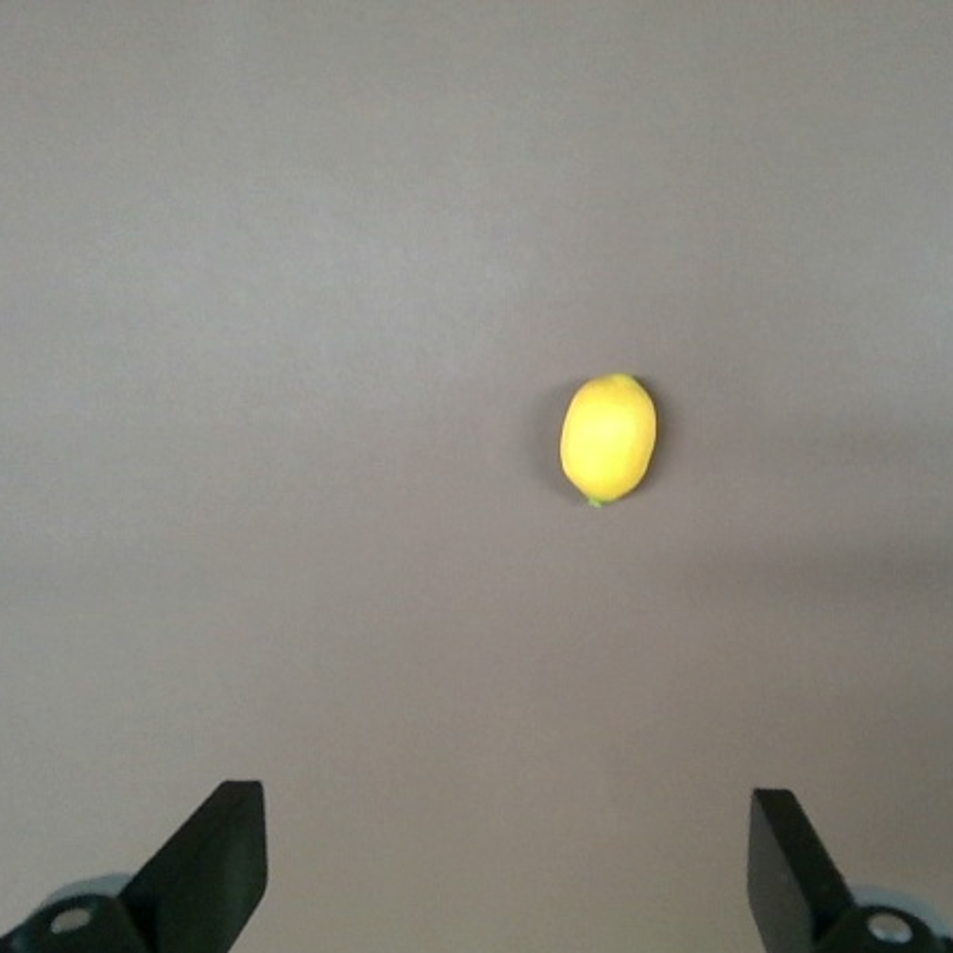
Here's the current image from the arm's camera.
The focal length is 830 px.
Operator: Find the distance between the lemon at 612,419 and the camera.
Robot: 53.4 cm, roughly.
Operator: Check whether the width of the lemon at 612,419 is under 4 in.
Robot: yes
